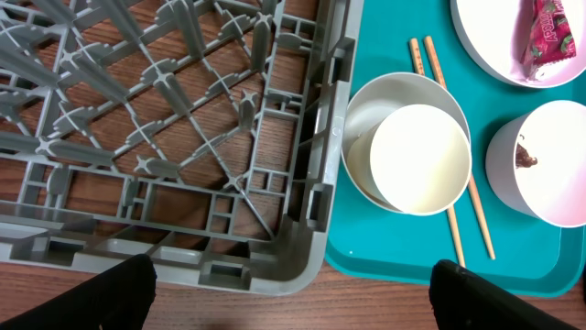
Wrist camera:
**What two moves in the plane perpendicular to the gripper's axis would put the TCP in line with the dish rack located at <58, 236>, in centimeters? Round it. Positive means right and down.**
(-14, 4)

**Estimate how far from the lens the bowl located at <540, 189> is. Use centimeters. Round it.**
31

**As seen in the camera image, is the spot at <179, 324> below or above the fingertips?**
below

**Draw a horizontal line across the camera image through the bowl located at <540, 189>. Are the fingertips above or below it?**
below

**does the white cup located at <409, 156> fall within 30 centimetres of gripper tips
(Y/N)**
Y

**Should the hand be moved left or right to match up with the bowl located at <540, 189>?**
right

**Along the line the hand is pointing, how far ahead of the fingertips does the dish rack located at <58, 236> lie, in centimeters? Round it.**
7

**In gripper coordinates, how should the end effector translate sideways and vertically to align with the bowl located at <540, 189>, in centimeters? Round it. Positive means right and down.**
(26, 8)

